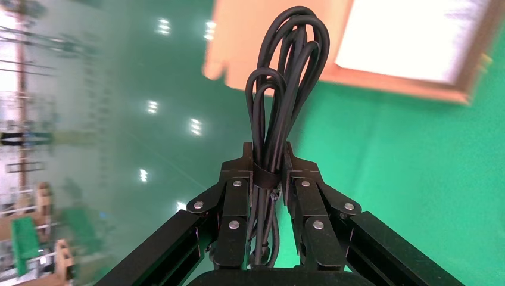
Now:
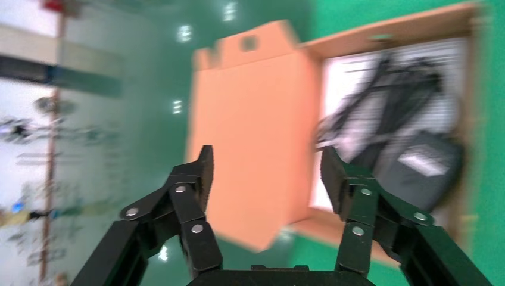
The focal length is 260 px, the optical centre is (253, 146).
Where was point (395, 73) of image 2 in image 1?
out of view
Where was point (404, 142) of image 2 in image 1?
out of view
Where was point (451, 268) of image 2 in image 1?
on the gripper
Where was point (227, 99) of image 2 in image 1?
out of view
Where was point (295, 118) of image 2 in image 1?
out of view
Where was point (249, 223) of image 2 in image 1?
hidden
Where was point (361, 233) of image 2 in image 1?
on the gripper
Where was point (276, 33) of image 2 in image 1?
out of view
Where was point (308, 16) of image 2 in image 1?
out of view
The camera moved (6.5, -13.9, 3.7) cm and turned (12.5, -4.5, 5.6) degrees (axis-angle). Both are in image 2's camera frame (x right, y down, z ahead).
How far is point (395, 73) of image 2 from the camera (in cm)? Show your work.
Match in image 1: out of view, so can't triangulate
Depth ≈ 29.6 cm
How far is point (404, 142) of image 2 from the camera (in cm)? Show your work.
Match in image 1: out of view, so can't triangulate
Depth ≈ 27.9 cm
